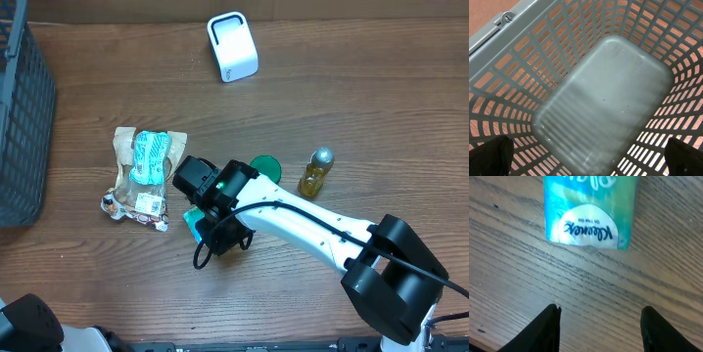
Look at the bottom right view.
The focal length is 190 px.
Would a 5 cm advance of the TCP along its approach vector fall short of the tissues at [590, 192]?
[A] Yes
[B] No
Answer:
[B]
